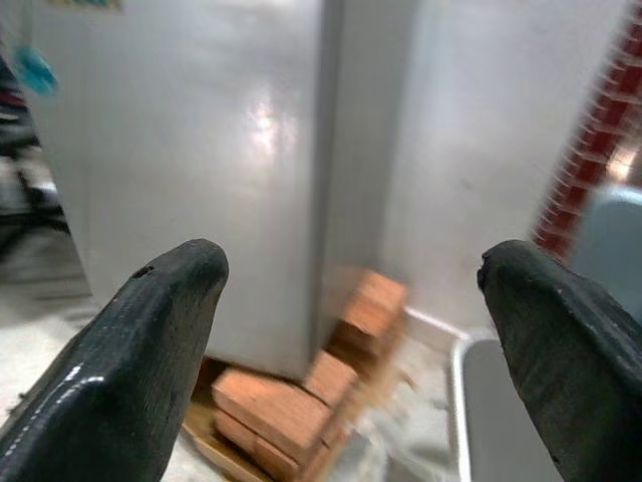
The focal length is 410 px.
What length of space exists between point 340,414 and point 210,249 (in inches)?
30.04

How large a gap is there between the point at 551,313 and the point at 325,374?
2.427ft

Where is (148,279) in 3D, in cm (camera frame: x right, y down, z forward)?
(-3.1, 0.8, 7.4)

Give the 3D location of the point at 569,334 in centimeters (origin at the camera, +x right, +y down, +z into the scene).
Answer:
(4.2, 1.7, 6.9)

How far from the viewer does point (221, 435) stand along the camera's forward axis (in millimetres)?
808

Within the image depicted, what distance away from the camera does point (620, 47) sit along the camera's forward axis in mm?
618

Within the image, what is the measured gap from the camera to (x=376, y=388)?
0.924m

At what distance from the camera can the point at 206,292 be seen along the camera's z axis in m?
0.090

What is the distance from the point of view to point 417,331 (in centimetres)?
100.4

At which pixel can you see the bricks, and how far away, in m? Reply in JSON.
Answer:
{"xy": [292, 403], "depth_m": 0.724}

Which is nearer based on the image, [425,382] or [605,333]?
[605,333]

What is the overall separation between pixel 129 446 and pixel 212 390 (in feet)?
3.073

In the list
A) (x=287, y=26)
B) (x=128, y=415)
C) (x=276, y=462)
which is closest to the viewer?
(x=128, y=415)

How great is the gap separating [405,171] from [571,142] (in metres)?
0.307

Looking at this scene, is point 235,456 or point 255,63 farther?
point 235,456

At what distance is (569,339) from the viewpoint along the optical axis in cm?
6.9

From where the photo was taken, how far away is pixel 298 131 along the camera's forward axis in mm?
477

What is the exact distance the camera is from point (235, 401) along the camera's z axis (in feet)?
2.391
